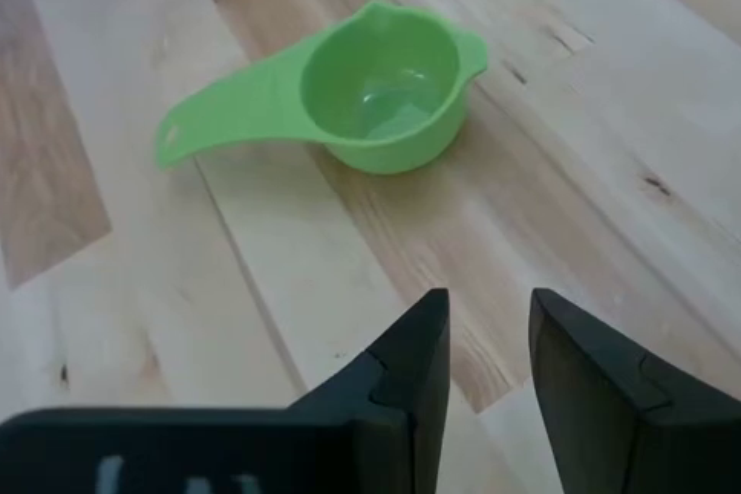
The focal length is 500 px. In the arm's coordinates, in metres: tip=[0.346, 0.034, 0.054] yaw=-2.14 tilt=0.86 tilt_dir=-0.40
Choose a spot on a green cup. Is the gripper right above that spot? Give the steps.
Green cup: pixel (359, 91)
Going straight down, the gripper lands at: (514, 370)
Offset right in the picture ~ -0.057 m
Offset up in the picture ~ 0.115 m
Picture right, in the arm's axes = (cos(yaw), sin(yaw)) = (cos(-2.14), sin(-2.14)) = (-0.539, -0.842)
Picture up, in the arm's axes = (-sin(yaw), cos(yaw)) = (0.842, -0.539)
Move = offset right * picture right + offset up * picture up = -0.057 * (-0.539, -0.842) + 0.115 * (0.842, -0.539) = (0.128, -0.014) m
New position = tip + move = (0.346, 0.034) + (0.128, -0.014) = (0.474, 0.020) m
Distance to move = sqrt(0.128**2 + (-0.014)**2) = 0.129 m
Lined up (within 0.02 m)? 0.129 >= 0.02, so no
